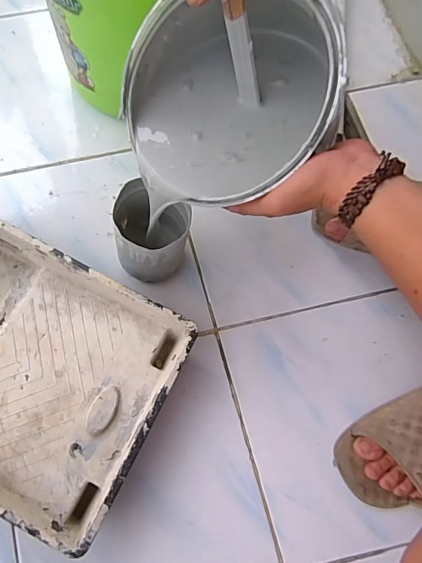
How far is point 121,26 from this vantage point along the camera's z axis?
1.449 ft

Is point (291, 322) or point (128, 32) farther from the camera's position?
point (291, 322)

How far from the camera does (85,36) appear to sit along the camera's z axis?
1.554ft

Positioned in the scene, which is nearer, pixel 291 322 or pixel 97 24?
pixel 97 24

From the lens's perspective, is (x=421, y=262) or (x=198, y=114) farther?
(x=198, y=114)

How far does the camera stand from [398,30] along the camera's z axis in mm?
749

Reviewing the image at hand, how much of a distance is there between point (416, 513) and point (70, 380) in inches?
17.79

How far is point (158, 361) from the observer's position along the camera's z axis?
0.492 meters

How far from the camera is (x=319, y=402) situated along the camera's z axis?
519 mm

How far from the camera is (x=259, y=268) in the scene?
0.567 metres

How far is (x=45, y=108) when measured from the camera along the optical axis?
0.602m

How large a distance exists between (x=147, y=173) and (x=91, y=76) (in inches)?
9.97

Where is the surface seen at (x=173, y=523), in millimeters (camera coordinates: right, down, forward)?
(-47, 291, 442)

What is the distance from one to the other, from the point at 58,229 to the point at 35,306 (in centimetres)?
12.6

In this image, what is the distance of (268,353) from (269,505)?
0.185 metres

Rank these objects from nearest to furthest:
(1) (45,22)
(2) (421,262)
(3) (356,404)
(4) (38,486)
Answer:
(2) (421,262) < (4) (38,486) < (3) (356,404) < (1) (45,22)

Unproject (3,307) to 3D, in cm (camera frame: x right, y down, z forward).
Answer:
(-28.1, 3.5, 48.1)

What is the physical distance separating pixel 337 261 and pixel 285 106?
24.8cm

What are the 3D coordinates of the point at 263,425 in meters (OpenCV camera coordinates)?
(0.061, 0.183, 0.492)

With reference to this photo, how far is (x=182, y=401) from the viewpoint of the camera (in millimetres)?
493

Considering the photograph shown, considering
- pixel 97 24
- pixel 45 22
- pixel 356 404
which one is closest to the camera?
pixel 97 24

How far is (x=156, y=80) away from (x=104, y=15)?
11.3 centimetres

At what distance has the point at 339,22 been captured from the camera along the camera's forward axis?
0.319 meters
